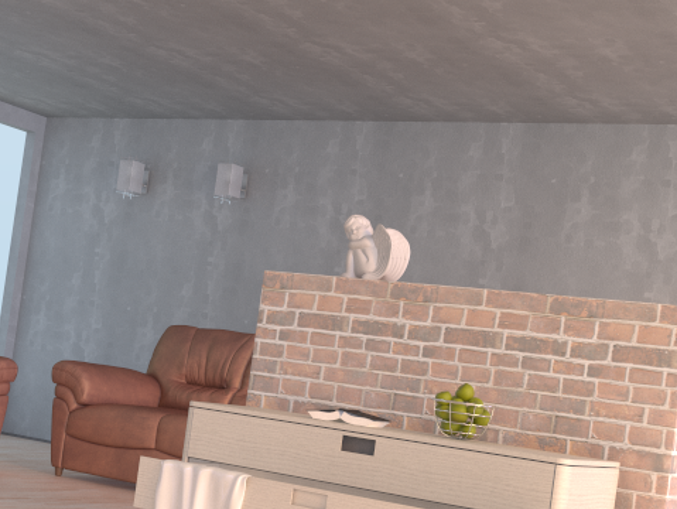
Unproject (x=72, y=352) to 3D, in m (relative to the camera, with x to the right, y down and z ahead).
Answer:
(-1.98, 0.74, 9.37)

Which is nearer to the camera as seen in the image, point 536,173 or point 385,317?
point 385,317

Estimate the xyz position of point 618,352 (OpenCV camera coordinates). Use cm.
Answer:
(78, 27, 347)

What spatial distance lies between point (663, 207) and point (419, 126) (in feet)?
5.66

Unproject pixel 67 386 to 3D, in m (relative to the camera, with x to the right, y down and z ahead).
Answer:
(-1.52, 0.74, 7.03)

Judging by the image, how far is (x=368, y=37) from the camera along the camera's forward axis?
252 inches

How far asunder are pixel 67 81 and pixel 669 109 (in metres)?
3.92

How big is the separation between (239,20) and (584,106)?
2.05 meters

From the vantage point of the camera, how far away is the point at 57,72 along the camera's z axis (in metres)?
8.24

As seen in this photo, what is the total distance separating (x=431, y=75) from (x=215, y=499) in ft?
13.5

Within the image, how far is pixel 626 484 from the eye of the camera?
134 inches

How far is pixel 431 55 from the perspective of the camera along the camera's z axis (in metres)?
6.58

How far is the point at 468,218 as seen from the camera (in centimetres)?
786

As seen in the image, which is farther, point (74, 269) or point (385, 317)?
point (74, 269)

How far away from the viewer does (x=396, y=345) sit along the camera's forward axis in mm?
3828

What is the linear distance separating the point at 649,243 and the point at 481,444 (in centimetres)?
428

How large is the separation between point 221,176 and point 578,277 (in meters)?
2.64

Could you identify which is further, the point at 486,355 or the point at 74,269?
the point at 74,269

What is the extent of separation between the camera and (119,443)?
6.75m

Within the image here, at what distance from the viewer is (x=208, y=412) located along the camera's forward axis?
359 cm

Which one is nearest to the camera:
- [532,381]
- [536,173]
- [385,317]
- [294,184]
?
[532,381]

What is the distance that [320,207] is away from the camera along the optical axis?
8.44m

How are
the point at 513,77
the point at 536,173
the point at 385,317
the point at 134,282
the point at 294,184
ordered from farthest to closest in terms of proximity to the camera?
the point at 134,282, the point at 294,184, the point at 536,173, the point at 513,77, the point at 385,317
